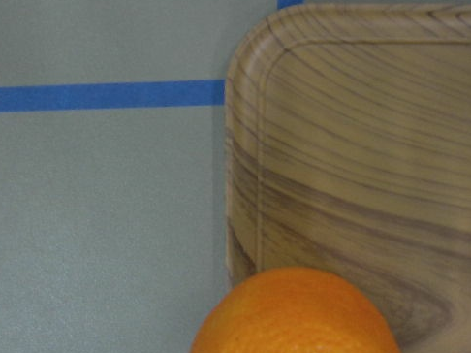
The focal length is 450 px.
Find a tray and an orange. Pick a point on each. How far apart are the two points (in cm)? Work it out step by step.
Tray: at (392, 130), depth ≈ 15.9 cm
Orange: at (287, 316), depth ≈ 12.9 cm
Gap across the image ≈ 6.6 cm
Depth gap = 15.9 - 12.9 = 3.0 cm
Distance = √(gap across the image² + depth gap²) = √(6.6² + 3.0²) = 7.2 cm
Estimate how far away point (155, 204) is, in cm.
17.9
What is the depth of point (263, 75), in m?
0.160
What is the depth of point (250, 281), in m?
0.147
